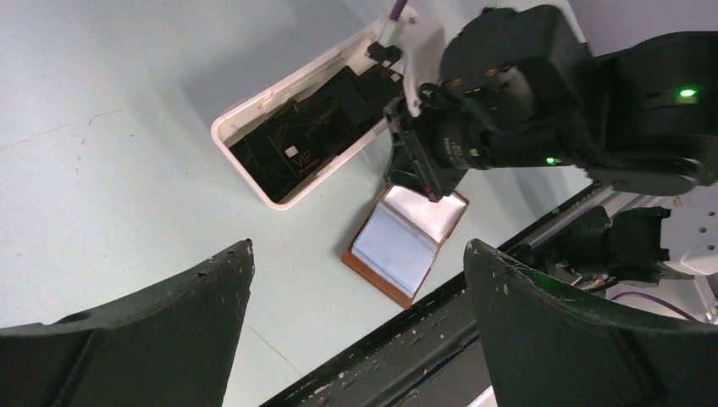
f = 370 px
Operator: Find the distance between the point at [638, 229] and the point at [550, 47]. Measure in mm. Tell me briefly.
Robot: The straight-line distance between the point at [638, 229] and the point at [550, 47] is 339mm.
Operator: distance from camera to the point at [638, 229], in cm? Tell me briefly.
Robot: From the viewpoint of this photo, the point at [638, 229] is 41.5cm away.
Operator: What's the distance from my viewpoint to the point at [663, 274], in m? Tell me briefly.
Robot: The point at [663, 274] sits 0.402m from the camera.
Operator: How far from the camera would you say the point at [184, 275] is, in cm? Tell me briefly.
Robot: Seen from the camera, the point at [184, 275] lies at a depth of 10.6cm.
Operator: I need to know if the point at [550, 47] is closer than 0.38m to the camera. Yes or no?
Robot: Yes
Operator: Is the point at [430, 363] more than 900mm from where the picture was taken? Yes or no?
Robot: No
